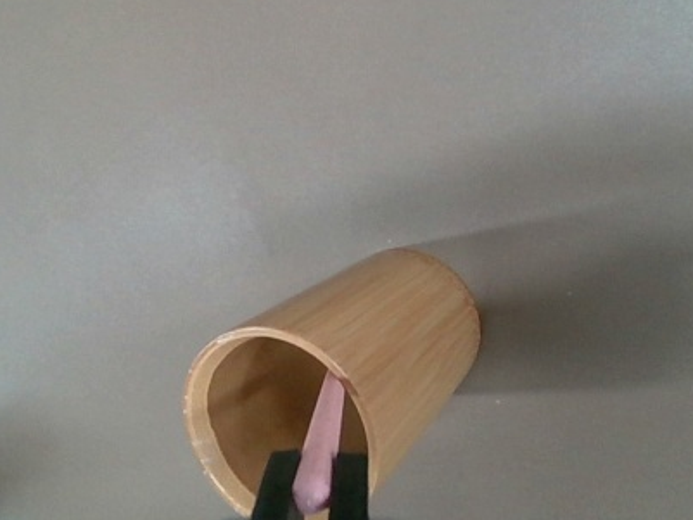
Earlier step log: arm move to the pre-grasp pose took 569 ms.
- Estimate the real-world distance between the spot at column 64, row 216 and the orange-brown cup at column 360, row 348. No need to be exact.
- Approximately 29 centimeters
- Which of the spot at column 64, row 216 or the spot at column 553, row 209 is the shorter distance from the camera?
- The spot at column 553, row 209
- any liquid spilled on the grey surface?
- No, none visible.
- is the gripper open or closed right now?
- It's closed around a thin pink stick.
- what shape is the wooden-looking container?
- It's a cylinder with a round open top.
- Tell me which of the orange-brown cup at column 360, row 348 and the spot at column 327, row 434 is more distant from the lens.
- The orange-brown cup
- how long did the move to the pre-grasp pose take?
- It took 569 ms.
